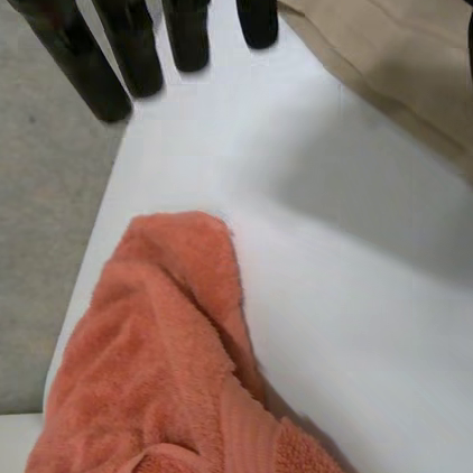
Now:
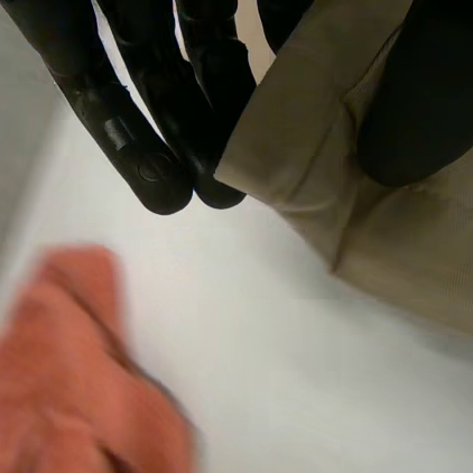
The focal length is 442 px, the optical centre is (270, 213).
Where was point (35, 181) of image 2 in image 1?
[118, 138]
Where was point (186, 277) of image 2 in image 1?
[348, 259]
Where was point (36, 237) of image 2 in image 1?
[121, 203]
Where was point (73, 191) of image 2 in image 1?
[163, 145]
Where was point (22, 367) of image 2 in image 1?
[110, 363]
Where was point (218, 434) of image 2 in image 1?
out of view
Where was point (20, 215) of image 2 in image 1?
[103, 179]
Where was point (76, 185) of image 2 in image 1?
[167, 138]
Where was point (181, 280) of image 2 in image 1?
[338, 264]
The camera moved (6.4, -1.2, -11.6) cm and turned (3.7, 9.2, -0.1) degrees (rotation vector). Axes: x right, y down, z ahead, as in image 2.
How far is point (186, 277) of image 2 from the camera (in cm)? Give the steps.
Same point in image 1: (348, 259)
Lens distortion: small
Corrected for the turn = (348, 259) rotated by (-3.7, -9.2, 0.1) degrees = (276, 287)
Disparity in x = 276 - 186 = 90 px
Pixels from centre = 276 - 270 = 6 px
Depth = (focal length * move right - pixels from centre * move ahead) / disparity = (442 * 6.4 - 6 * (-11.6)) / 90 = (2828.8 - (-69.6)) / 90 = 2898.4 / 90 = 32.2 cm
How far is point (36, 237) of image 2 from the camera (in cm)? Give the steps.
Same point in image 1: (121, 203)
Lens distortion: small
Corrected for the turn = (121, 203) rotated by (-3.7, -9.2, 0.1) degrees = (37, 232)
Disparity in y = 232 - 237 = -5 px, too small to triangulate
Depth ~ 56.1 cm
